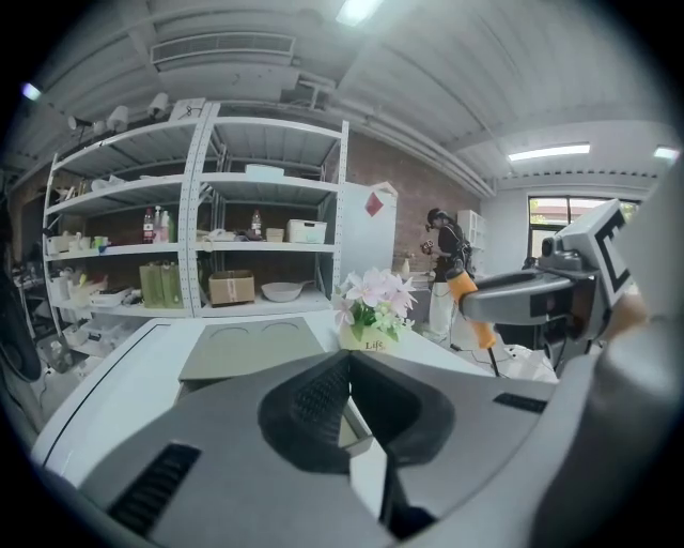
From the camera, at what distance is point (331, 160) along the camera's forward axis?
5.187 ft

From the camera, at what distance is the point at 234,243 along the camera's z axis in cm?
84.1

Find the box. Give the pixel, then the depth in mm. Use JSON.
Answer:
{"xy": [251, 348], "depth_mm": 253}

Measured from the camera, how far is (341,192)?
103.8cm

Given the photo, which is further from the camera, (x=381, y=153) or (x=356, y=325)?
(x=381, y=153)

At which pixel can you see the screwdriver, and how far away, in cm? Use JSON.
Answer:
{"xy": [461, 286], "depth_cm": 13.6}

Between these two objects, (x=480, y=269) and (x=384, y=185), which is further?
(x=480, y=269)

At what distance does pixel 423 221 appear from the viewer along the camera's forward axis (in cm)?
230.0

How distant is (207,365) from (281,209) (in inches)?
60.97

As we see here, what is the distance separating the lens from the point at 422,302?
0.921 meters

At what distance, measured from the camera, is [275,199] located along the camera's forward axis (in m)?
1.301

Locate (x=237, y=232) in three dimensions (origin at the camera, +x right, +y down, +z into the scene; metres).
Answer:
(-0.697, -0.271, 0.925)

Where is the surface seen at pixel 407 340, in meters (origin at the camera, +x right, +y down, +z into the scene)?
(0.168, 0.178, 0.397)

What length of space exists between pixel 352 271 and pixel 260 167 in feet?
3.168

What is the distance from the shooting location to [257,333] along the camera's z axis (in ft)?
0.994

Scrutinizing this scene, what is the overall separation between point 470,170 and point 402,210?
1.644m

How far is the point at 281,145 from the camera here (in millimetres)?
1061

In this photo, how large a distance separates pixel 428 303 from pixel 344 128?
136.7 cm

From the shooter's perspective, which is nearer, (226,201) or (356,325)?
(356,325)
